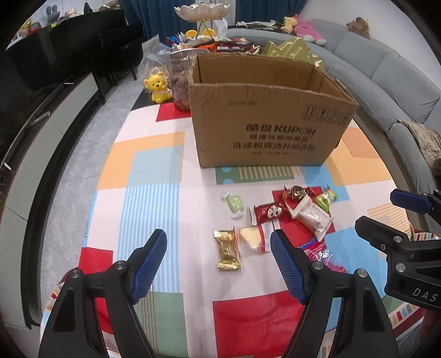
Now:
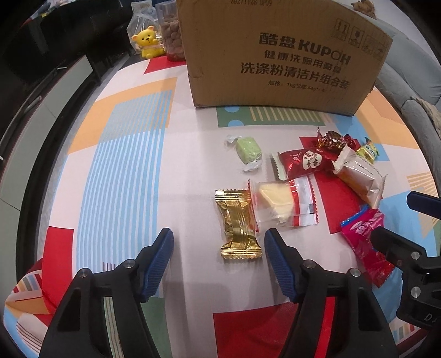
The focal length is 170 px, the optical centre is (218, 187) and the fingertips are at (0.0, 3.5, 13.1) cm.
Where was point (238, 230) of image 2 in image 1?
[227, 253]
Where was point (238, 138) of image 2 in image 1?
[228, 196]
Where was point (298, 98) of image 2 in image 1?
[274, 159]
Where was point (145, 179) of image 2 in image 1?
[169, 222]
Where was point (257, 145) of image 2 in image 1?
[240, 201]
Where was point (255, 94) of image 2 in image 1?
[242, 159]
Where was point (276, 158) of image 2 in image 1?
[252, 210]
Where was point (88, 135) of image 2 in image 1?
[114, 176]
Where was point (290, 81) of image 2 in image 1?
[268, 151]
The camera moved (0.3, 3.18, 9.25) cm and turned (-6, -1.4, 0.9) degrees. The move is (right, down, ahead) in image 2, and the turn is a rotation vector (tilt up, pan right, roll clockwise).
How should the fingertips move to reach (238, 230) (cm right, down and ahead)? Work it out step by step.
Same point in image 1: (227, 253)
Lens distortion: small
Without the rotation = (227, 253) rotated by (6, 1.4, -0.9) degrees = (232, 233)
Shift in x = 232 − 238 = -6 px, too small to triangulate
Depth by eye ≈ 11.4 cm
Right of the camera = (x − centre x) × depth / focal length = (238 − 218) × 11.4 / 170 = 1.3 cm
Down from the camera = (y − centre y) × depth / focal length = (230 − 187) × 11.4 / 170 = 2.9 cm
From the fingertips = (right, down, depth) − fingertips = (1.3, 2.9, 11.4) − (0.0, 3.5, 13.1) = (1.3, -0.6, -1.7) cm
Between the fingers? yes
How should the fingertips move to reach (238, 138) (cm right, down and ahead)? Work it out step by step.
Same point in image 1: (228, 196)
Lens distortion: small
Without the rotation = (228, 196) rotated by (6, 1.4, -0.9) degrees = (232, 178)
Shift in y = 178 − 138 = 40 px
Pixels from centre = 178 − 187 = -9 px
Depth = (focal length × move down − pixels from centre × move ahead) / shift = (170 × 3.18 − (-9) × 9.25) / 40 = (540.6 − (-83.25)) / 40 = 623.85 / 40 = 15.6 cm
Right of the camera = (x − centre x) × depth / focal length = (238 − 218) × 15.6 / 170 = 1.8 cm
Down from the camera = (y − centre y) × depth / focal length = (138 − 187) × 15.6 / 170 = -4.5 cm
From the fingertips = (right, down, depth) − fingertips = (1.8, -4.5, 15.6) − (0.0, 3.5, 13.1) = (1.8, -8.0, 2.5) cm
Between the fingers? no
